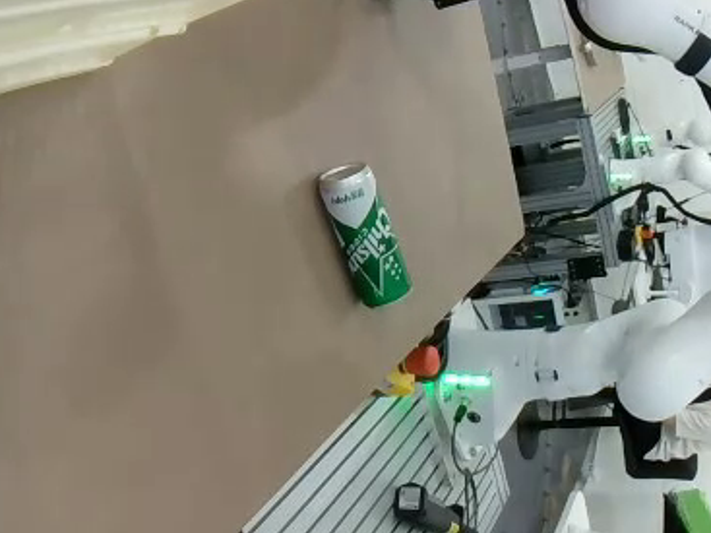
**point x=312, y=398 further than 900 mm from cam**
Nope.

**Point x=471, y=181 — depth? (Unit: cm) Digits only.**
99.4

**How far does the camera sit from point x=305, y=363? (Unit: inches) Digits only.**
24.1

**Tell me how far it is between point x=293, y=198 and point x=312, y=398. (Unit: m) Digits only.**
0.178

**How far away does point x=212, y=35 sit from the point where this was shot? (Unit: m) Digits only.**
0.526

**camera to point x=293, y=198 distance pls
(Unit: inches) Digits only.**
24.1

